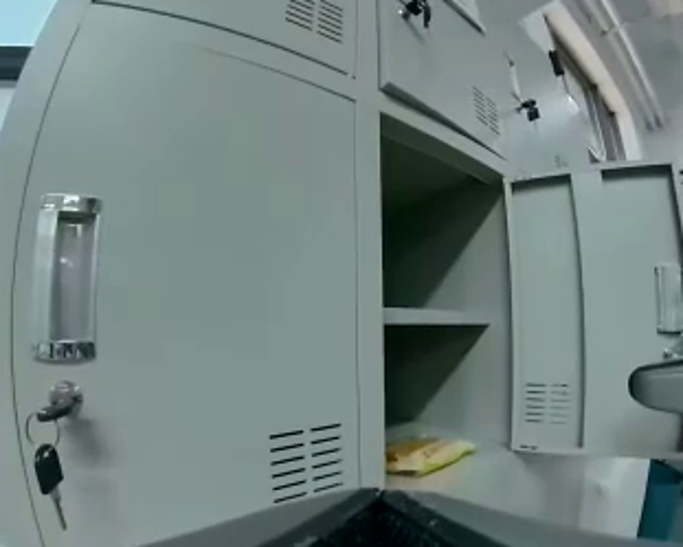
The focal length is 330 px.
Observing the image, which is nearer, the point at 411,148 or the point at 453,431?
the point at 411,148

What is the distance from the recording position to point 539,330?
420 mm

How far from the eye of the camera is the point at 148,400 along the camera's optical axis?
0.197 m

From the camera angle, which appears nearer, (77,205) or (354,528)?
(354,528)

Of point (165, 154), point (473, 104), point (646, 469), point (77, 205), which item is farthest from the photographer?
point (646, 469)

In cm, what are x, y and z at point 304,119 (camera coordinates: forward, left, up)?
(29.7, 3.5, 14.1)

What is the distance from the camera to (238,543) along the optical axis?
0.061 metres

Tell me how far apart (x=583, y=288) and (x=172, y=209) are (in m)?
0.477

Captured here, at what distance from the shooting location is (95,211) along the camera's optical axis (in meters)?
0.199

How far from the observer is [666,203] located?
1.092 ft

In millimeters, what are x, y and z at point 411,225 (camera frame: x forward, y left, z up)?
(674, -143, 101)

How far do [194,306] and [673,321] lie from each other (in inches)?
21.29

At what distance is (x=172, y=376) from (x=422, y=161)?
1.338 ft

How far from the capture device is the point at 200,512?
0.195 meters

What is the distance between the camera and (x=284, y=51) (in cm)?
29.6

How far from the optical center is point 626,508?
55.2 cm

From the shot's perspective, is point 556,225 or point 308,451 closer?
point 308,451

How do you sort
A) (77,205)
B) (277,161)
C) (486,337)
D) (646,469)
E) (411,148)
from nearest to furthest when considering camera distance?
(77,205) → (277,161) → (411,148) → (486,337) → (646,469)

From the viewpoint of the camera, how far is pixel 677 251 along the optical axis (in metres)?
0.318

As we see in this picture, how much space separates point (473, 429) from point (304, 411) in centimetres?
36.9

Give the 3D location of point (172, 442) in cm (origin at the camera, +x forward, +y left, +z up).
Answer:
(19.9, 11.9, -11.2)

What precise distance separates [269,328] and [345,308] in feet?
0.236

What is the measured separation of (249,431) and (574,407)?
1.397 ft
